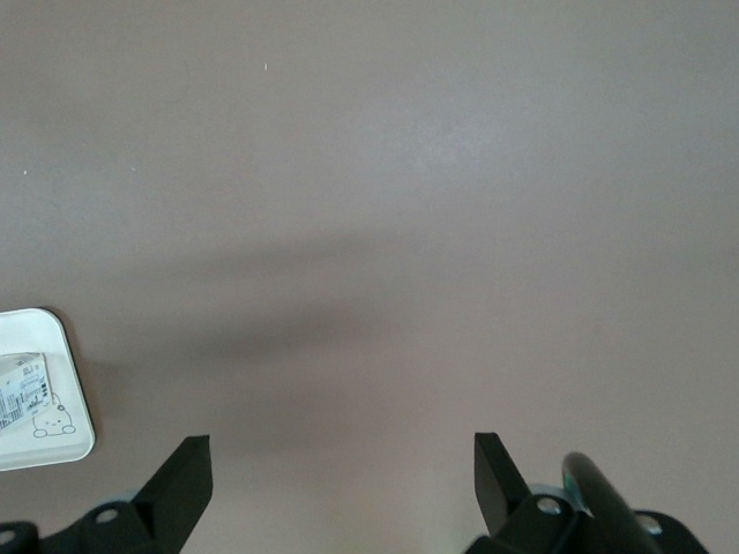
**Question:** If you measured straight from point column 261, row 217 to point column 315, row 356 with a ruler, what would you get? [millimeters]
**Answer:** 192 millimeters

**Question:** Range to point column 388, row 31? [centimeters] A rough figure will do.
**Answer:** 50 centimeters

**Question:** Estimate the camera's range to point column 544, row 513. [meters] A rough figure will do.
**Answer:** 0.10 meters

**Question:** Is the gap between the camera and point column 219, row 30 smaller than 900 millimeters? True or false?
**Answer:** true

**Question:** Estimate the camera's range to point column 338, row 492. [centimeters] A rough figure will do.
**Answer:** 63 centimeters

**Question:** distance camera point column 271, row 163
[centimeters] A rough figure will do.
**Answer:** 54 centimeters

